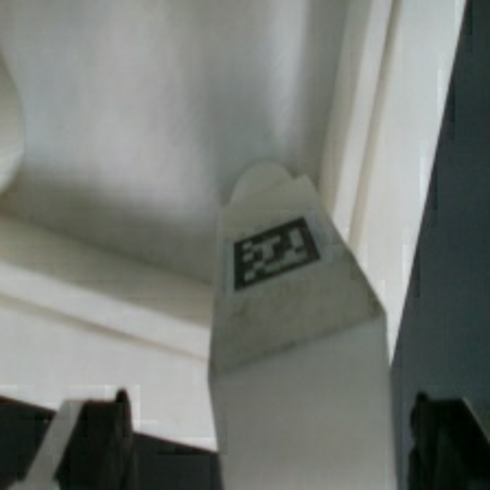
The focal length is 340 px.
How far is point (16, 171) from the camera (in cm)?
13.2
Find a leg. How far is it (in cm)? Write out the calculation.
Location: (281, 329)
Endpoints: (213, 334), (384, 323)
Size in pixels = √((384 - 213)² + (334 - 323)²) = 171 px
Physical size ≈ 3.0 cm
Depth = focal length · physical size / size in pixels = 340 · 3.0 / 171 = 6.0 cm
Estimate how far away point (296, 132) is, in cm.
13.9
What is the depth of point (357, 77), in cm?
11.2
